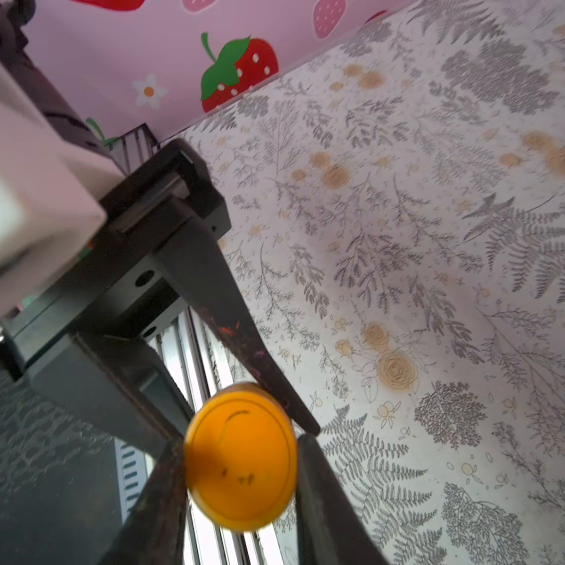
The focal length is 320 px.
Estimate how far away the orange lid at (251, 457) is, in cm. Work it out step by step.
Actual size ≈ 3.0 cm
Opposite edges: (185, 457), (296, 457)
Size in pixels = 296 - 185 = 111 px
Distance from the camera = focal length · actual size / size in pixels = 320 · 3.0 / 111 = 8.6 cm
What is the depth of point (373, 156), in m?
0.415
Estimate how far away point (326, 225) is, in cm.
40.8
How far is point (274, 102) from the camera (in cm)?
49.6
